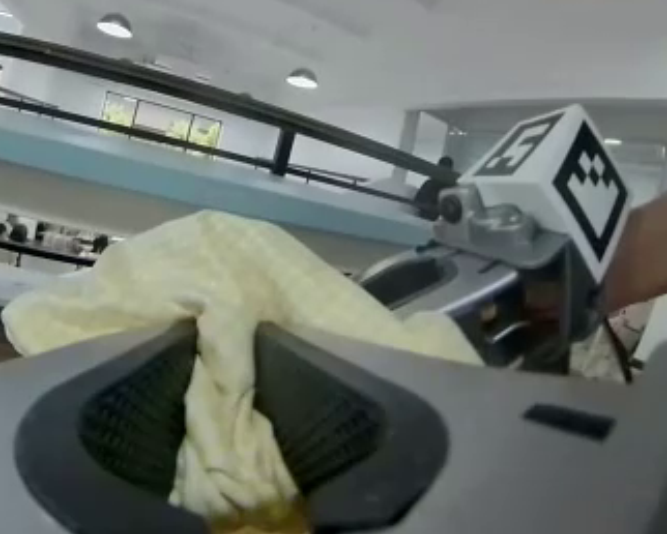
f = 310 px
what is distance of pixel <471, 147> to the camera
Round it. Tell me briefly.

Along the camera's viewing axis, pixel <471, 147> is 563 cm out.

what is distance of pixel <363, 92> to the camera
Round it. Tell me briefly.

Along the camera's viewing axis, pixel <363, 92> is 524 cm out.

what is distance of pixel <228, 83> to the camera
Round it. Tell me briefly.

Along the camera's viewing axis, pixel <228, 83> is 633 cm out.

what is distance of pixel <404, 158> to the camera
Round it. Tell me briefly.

Along the camera's viewing axis, pixel <404, 158> is 168 cm out.

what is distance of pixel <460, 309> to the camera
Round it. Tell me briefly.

Along the camera's viewing axis, pixel <460, 309> is 16 cm out.

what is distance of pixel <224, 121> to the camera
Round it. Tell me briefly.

Along the camera's viewing axis, pixel <224, 121> is 651 cm out.

